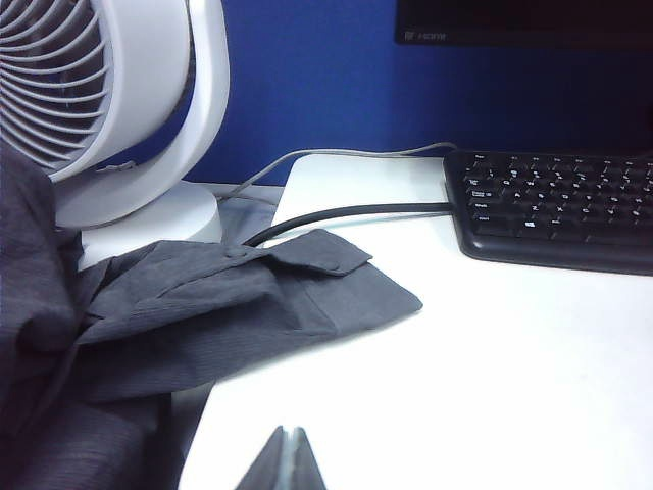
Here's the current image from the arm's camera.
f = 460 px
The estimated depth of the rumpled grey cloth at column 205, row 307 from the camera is 21 centimetres.
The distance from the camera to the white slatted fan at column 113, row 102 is 26 centimetres.
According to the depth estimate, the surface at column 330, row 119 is 51 centimetres from the camera.
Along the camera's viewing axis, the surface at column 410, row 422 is 21 centimetres out.
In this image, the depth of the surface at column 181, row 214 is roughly 39 centimetres.
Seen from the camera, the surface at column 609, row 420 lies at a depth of 22 centimetres.
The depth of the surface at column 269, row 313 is 24 centimetres.
